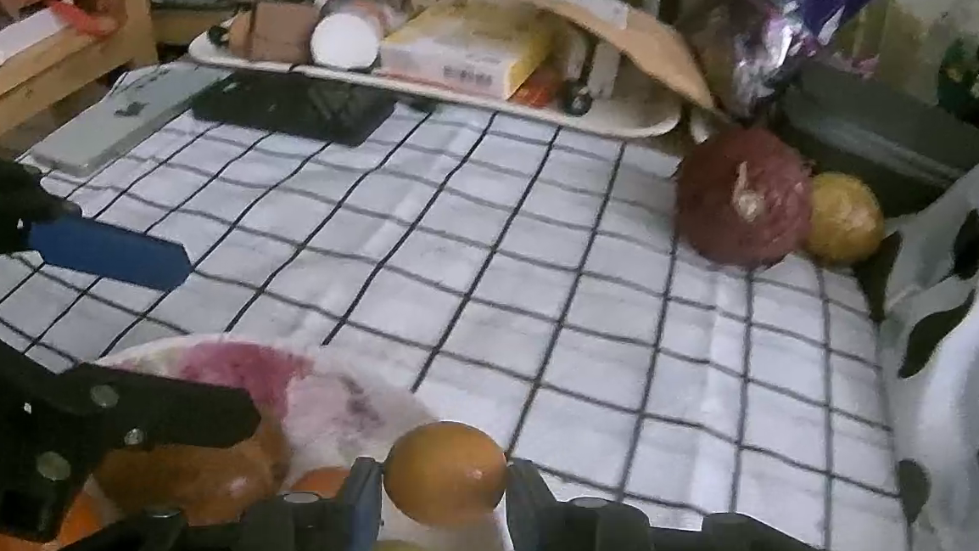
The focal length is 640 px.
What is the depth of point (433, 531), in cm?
20.1
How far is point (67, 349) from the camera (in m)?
0.269
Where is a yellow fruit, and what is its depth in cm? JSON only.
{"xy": [843, 217], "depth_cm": 31.0}
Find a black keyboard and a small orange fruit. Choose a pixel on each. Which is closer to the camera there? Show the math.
Black keyboard: pixel (296, 111), depth: about 42.4 cm
Small orange fruit: pixel (449, 471), depth: about 13.6 cm
Depths: 13.6 < 42.4
Closer to the camera: small orange fruit
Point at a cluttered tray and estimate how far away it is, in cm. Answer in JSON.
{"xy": [452, 70], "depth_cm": 44.8}
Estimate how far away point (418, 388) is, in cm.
26.5
